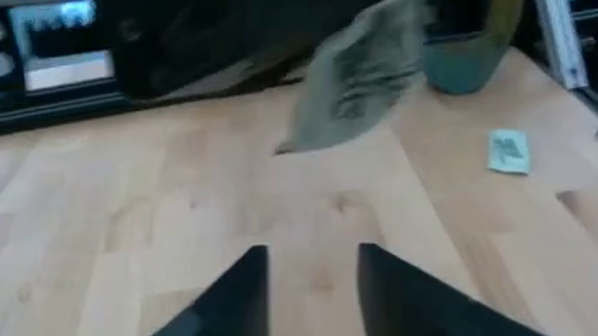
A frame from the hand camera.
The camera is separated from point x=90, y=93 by 56.8 cm.
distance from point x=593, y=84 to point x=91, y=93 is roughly 63.8 cm
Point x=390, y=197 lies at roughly 38.7 cm from the camera.
